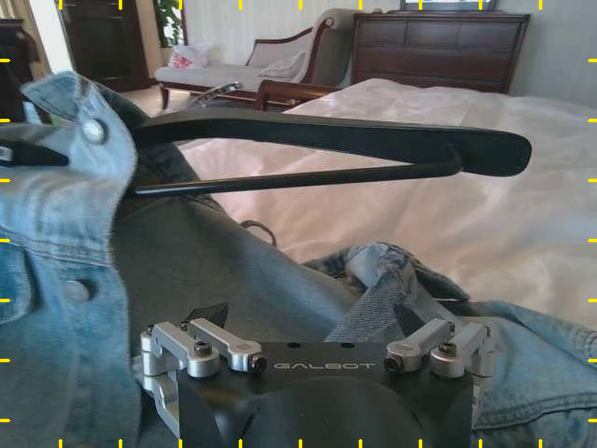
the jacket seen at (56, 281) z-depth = 22 cm
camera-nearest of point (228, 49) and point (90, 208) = point (90, 208)
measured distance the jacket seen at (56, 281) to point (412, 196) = 45 cm
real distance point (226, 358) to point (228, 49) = 426 cm
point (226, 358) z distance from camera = 13 cm
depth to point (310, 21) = 337 cm
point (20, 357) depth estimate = 23 cm
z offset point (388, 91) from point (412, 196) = 71 cm
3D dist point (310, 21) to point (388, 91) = 258 cm
